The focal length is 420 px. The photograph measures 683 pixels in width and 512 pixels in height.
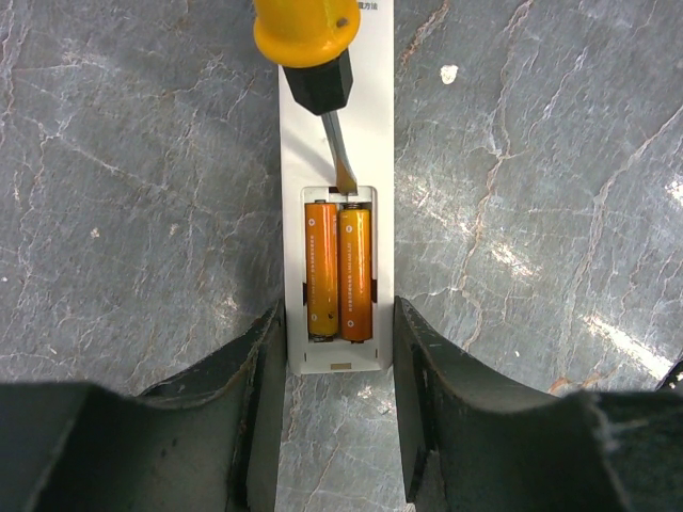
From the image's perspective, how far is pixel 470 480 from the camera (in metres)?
0.060

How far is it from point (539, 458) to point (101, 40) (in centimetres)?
16.5

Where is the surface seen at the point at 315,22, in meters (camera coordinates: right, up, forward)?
(-0.005, 0.038, 0.067)

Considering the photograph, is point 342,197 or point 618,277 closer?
point 342,197

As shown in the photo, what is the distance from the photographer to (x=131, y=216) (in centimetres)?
14.3

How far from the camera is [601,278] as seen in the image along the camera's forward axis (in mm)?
165

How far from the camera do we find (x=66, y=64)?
0.444ft

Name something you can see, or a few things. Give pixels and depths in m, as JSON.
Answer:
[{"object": "remote", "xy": [363, 128], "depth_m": 0.128}, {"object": "screwdriver", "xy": [310, 43], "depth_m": 0.070}]

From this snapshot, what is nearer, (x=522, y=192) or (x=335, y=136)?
(x=335, y=136)

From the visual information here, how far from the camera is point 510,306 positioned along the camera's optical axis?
0.162 m

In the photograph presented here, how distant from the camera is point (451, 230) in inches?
6.15

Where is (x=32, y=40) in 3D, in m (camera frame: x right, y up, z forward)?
(-0.101, 0.070, 0.133)

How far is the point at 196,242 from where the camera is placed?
146 millimetres

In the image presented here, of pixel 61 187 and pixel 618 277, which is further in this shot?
pixel 618 277

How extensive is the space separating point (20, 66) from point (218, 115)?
63mm

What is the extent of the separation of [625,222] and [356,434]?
135 mm

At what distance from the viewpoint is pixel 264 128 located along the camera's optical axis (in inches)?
5.69

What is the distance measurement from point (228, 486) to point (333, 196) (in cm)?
8.6
